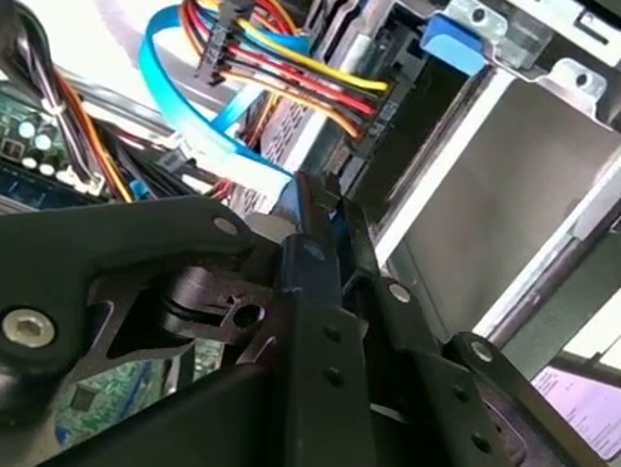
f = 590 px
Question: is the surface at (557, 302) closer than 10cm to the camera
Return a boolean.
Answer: false

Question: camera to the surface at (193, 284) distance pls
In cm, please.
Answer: I'd say 10.9cm.

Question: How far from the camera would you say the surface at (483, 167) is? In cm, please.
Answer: Around 27.3cm.

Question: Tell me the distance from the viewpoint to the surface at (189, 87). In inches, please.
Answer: The camera is 12.3in from the surface at (189, 87).

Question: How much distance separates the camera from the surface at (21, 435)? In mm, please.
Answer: It's 70mm away.

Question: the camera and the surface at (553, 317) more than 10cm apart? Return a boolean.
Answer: true

